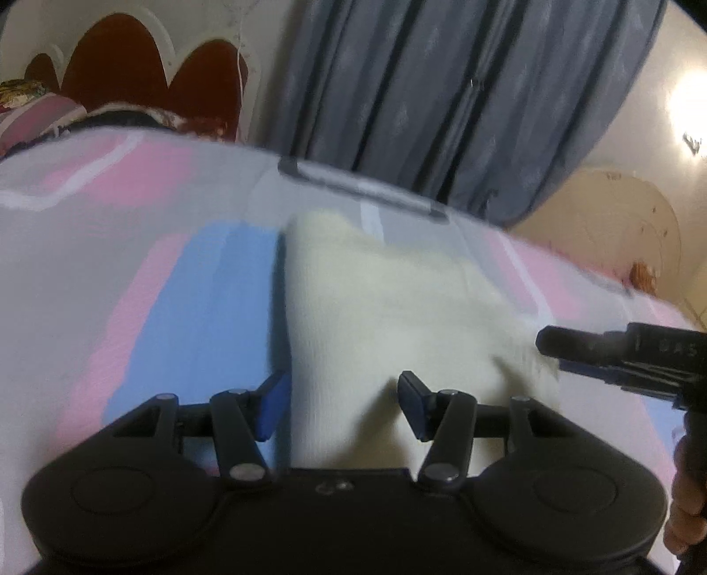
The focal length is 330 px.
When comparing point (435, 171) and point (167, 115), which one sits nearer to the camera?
point (167, 115)

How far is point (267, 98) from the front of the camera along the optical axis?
1.046 meters

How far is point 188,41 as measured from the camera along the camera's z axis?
858 mm

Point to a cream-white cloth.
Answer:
[389, 301]

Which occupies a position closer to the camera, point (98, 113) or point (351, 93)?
point (98, 113)

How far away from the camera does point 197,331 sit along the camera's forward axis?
204 millimetres

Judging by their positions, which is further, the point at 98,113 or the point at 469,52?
the point at 469,52

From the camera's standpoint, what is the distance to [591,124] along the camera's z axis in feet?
3.053

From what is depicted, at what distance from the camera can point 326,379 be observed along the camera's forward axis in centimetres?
15.5

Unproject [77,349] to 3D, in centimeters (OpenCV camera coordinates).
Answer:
(-17.0, 3.1, 15.6)

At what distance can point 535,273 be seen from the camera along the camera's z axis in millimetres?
449

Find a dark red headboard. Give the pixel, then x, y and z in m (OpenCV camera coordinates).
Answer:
(145, 66), at (-0.796, -0.938, 0.879)

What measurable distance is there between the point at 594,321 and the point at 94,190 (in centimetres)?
69.1

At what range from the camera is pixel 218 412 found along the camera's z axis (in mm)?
88

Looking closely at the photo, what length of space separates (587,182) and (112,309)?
1775mm

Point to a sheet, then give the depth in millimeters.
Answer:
(110, 266), 209 millimeters

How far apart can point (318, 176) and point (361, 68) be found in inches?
32.47

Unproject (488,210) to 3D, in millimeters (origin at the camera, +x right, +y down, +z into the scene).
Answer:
(594, -373, 1227)

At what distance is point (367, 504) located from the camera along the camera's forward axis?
0.172ft

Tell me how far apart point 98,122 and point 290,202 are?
0.820 m
